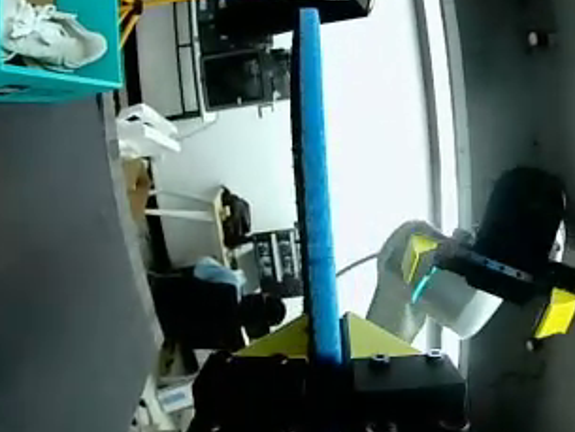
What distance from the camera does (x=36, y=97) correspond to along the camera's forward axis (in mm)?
502

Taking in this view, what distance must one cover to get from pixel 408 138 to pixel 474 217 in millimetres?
880

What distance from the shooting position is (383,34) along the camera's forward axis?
2.979 meters

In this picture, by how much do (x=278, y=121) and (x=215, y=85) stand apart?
0.638m

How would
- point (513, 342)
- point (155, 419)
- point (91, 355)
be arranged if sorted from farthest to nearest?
point (513, 342) > point (155, 419) > point (91, 355)

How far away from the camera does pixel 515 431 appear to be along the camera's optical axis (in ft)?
11.833

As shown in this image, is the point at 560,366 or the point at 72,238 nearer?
the point at 72,238

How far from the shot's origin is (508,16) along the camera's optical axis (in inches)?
102.11

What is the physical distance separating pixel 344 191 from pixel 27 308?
2.934 meters

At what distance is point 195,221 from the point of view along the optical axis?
10.615 ft

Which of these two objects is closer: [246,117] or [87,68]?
[87,68]

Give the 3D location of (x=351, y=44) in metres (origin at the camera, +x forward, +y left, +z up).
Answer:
(2.980, -0.504, 1.383)

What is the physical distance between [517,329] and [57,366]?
12.662ft

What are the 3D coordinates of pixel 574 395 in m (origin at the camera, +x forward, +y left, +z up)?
(2.603, -2.437, -1.714)

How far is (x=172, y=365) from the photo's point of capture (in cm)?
317.5

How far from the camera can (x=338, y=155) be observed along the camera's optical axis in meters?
3.192

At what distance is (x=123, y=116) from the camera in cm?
224.2

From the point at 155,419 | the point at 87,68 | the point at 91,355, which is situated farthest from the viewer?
the point at 155,419

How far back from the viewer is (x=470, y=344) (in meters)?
3.351

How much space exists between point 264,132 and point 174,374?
2184 millimetres

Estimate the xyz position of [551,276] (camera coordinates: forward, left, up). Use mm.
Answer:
(264, -206, -55)

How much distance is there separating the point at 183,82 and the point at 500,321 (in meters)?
3.517

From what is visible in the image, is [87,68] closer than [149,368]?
Yes
